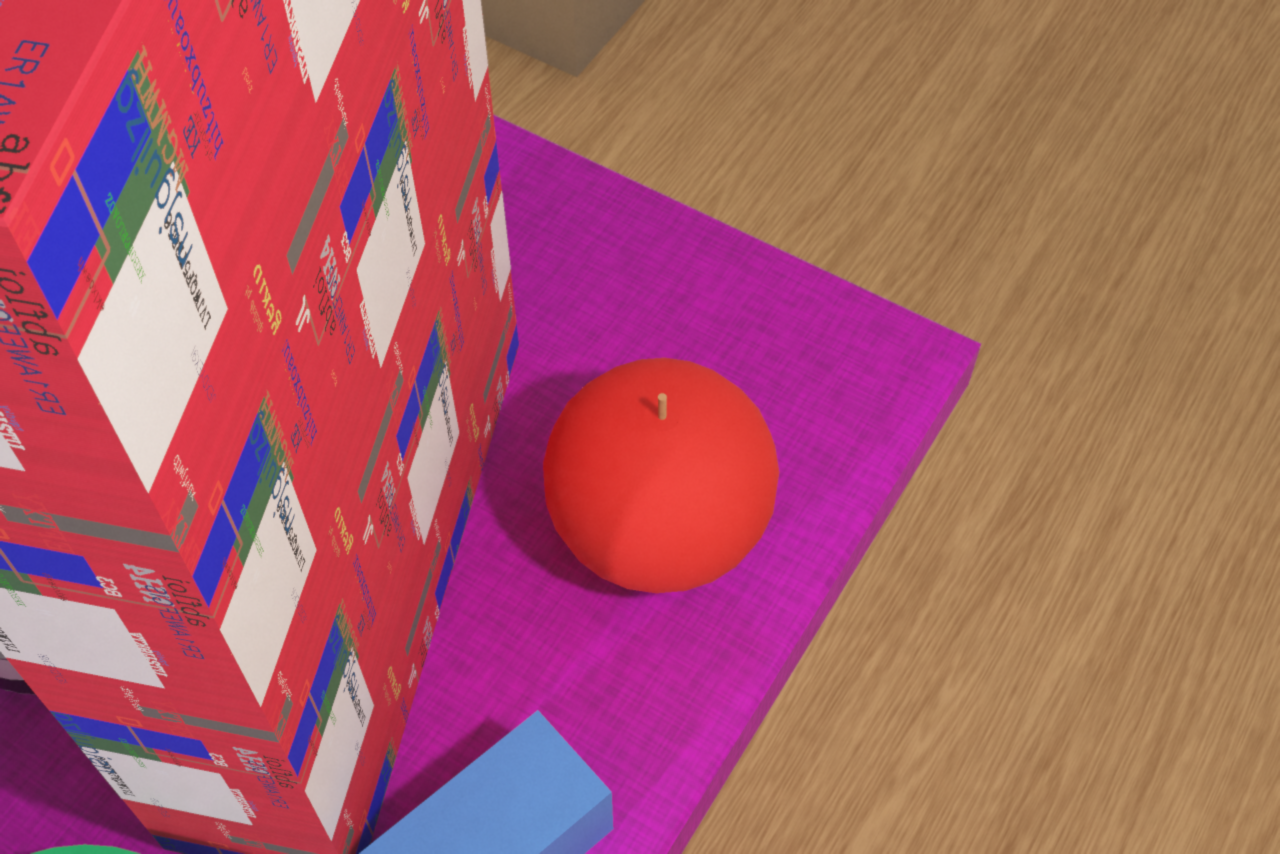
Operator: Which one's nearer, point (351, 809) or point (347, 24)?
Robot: Point (347, 24)
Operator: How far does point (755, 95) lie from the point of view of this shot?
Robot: 72.3 inches
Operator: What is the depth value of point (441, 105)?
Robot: 15.8 inches
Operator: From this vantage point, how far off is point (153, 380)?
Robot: 10.1 inches
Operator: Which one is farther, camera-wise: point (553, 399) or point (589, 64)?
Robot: Point (589, 64)
